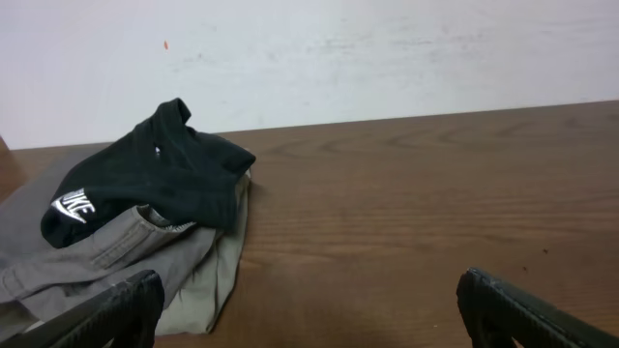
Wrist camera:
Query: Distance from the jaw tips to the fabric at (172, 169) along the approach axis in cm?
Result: 19.9
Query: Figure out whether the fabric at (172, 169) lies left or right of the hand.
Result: left
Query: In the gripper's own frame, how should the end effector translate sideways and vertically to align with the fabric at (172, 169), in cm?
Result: left: 13.3, then down: 5.5
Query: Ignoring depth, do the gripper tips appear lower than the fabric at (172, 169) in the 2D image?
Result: yes
